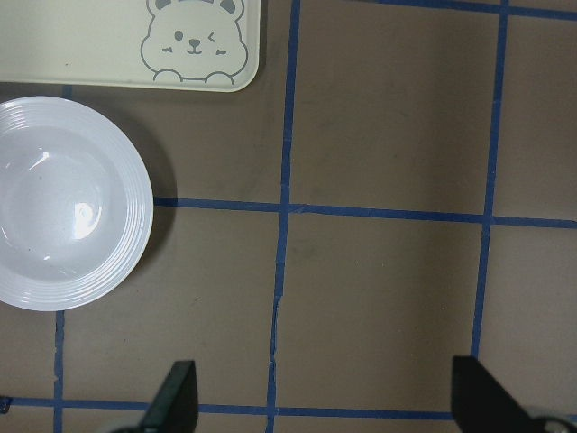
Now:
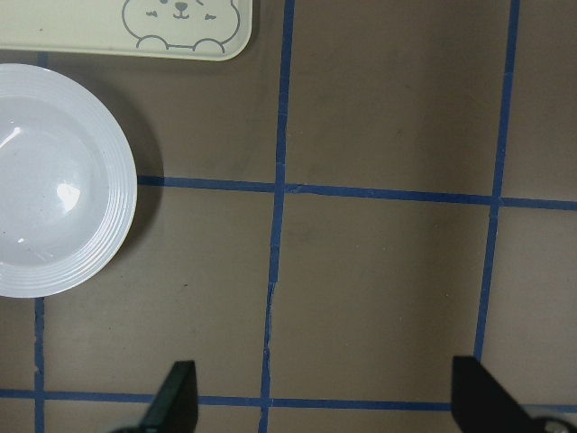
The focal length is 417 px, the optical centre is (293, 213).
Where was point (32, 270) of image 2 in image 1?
[55, 285]
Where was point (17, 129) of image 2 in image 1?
[44, 155]
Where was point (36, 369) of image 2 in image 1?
[56, 378]
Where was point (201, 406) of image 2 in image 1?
[209, 414]
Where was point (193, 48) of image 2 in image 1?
[205, 80]
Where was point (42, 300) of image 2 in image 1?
[63, 313]
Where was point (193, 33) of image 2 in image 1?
[205, 67]
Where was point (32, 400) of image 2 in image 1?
[52, 409]
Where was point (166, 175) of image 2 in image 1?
[179, 196]
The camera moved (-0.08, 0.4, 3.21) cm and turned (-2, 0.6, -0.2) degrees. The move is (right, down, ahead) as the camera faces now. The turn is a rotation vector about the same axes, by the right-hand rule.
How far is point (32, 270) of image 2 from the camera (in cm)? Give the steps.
Match in image 1: (55, 285)
Lens distortion: small
With the camera's turn undone = (55, 285) rotated by (2, -0.6, 0.2) degrees = (50, 270)
Shift in x = 50 − 32 = 18 px
Pixels from centre = 50 − 293 = -243 px
Depth = (focal length × move right − pixels from centre × move ahead) / shift = (417 × (-0.08) − (-243) × 3.21) / 18 = (-33.36 − (-780.03)) / 18 = 746.67 / 18 = 41.5 cm
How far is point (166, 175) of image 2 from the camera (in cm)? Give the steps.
Match in image 1: (179, 196)
Lens distortion: small
With the camera's turn undone = (179, 196) rotated by (2, -0.6, 0.2) degrees = (174, 181)
Shift in x = 174 − 166 = 8 px, too small to triangulate
Depth by eye ≈ 43.3 cm
